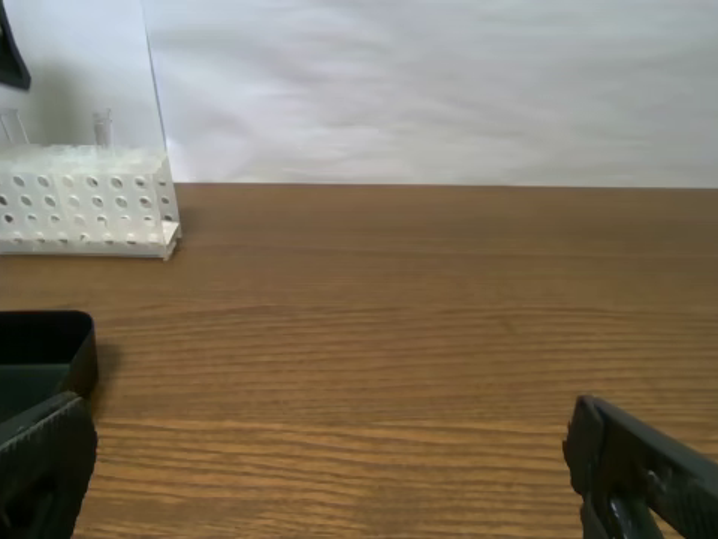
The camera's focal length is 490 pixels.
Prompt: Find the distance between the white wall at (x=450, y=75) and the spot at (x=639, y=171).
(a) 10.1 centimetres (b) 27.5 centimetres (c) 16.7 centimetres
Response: b

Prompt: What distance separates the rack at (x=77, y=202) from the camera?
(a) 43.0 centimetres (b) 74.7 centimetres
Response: a

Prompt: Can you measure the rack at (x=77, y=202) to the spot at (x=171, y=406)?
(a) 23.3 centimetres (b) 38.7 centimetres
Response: a

